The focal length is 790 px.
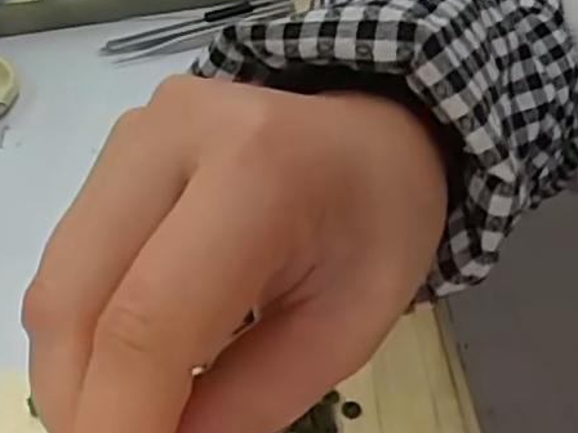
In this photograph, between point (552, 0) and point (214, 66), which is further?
point (552, 0)

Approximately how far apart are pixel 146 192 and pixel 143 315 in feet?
0.086

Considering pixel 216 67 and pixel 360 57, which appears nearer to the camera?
pixel 360 57

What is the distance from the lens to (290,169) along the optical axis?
0.462ft

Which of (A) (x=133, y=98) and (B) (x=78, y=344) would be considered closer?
(B) (x=78, y=344)

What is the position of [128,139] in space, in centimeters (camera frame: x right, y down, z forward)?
(-3.2, -1.5, 15.4)

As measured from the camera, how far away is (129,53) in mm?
496

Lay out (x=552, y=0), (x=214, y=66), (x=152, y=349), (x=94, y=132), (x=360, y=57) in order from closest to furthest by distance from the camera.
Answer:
(x=152, y=349), (x=360, y=57), (x=214, y=66), (x=552, y=0), (x=94, y=132)

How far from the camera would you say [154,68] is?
1.589ft

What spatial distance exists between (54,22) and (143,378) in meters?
0.442

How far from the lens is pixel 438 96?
19.0 centimetres

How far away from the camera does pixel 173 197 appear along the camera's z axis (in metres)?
0.144

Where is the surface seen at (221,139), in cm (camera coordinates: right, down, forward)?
(-1.3, -1.4, 14.3)

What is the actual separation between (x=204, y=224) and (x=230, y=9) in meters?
0.410

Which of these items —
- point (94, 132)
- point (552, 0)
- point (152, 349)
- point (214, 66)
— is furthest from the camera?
point (94, 132)

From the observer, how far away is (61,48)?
50.1 centimetres

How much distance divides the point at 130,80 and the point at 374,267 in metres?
0.343

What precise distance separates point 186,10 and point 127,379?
1.448ft

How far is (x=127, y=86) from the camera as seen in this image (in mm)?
470

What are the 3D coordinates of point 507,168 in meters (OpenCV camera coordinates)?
(0.051, -0.012, 0.191)

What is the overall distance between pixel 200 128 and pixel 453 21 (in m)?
0.087

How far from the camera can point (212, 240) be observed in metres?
0.134

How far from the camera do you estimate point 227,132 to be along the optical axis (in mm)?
143
